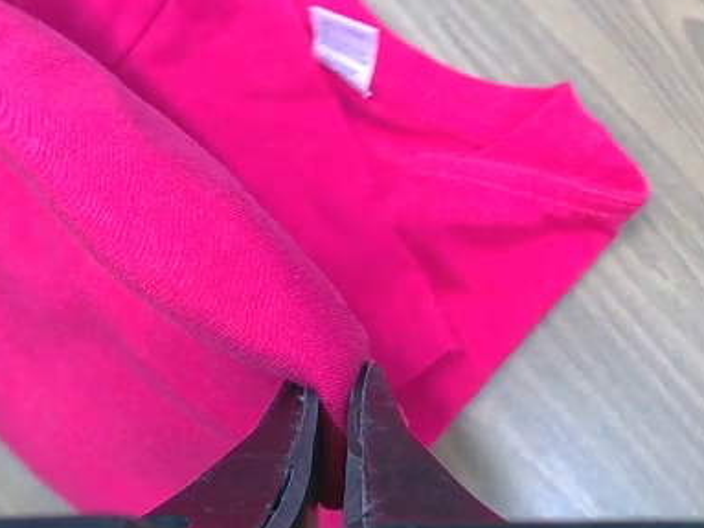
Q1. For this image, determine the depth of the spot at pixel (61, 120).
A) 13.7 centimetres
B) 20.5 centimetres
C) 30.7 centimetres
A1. A)

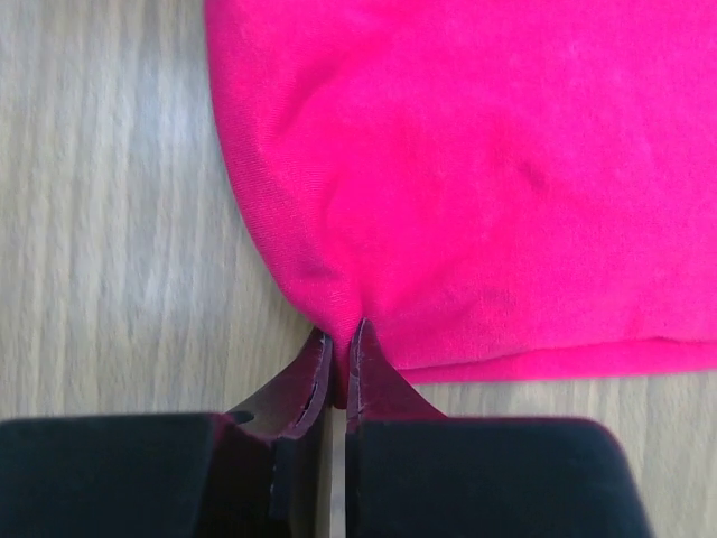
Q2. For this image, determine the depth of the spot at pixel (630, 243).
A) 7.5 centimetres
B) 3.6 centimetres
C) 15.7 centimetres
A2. C)

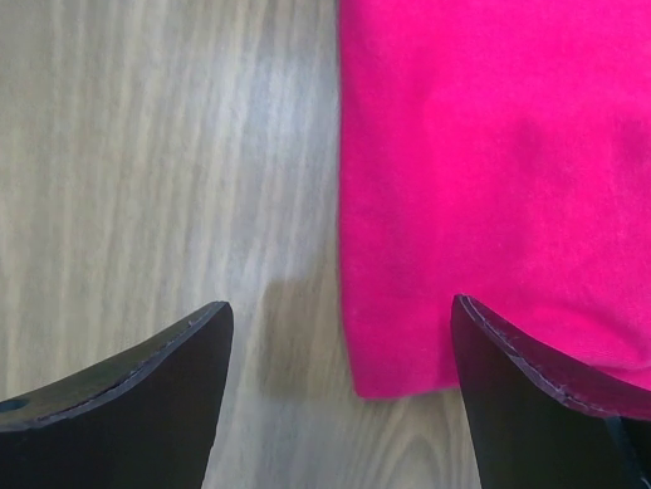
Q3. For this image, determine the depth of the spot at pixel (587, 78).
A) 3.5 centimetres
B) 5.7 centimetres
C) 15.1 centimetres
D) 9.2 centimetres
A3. C)

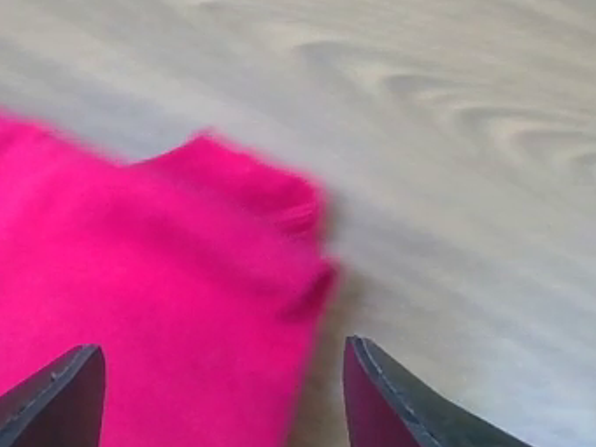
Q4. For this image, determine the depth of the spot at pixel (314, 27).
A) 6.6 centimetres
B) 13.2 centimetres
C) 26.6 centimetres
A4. C)

